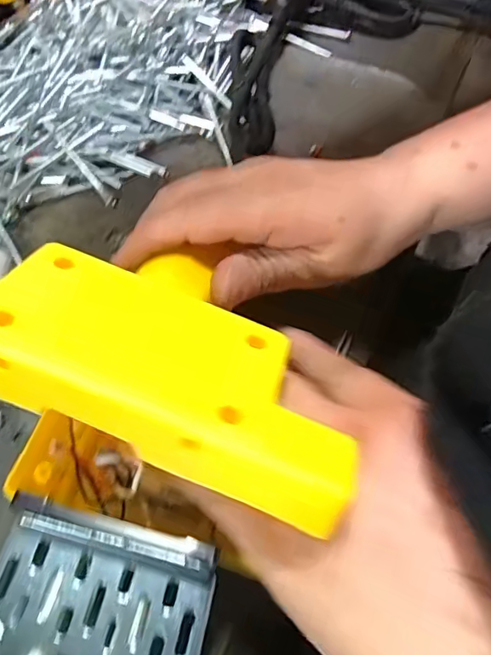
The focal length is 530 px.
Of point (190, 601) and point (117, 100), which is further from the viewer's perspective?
point (117, 100)

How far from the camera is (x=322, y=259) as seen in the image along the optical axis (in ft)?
0.751

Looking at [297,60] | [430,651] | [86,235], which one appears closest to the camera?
[430,651]

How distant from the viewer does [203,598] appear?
190 mm

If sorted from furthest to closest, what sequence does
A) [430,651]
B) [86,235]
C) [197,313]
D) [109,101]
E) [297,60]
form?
[297,60], [109,101], [86,235], [197,313], [430,651]

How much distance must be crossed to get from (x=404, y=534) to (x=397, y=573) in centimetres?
1.1

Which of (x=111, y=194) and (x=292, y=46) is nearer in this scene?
(x=111, y=194)

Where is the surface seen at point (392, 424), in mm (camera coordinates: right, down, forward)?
(49, 31, 187)

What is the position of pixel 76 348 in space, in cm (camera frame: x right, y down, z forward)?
(-5.2, 0.6, 15.9)

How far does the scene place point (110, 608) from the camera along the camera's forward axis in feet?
0.613

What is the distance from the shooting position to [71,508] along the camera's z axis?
0.192 metres

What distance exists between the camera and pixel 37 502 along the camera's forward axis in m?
0.189

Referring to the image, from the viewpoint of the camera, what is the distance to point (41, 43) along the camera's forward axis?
0.334 metres

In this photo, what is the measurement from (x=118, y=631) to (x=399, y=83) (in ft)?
1.130

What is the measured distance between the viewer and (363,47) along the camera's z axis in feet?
1.221

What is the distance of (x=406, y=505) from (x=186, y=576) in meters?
0.079

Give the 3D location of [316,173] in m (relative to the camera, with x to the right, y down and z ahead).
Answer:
(0.030, -0.068, 0.224)

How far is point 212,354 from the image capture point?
175 mm

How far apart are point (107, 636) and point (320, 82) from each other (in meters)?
0.339

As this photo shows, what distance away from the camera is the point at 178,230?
21.3 centimetres

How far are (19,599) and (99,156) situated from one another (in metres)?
0.238

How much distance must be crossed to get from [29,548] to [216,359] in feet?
0.317

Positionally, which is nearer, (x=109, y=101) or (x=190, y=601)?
(x=190, y=601)
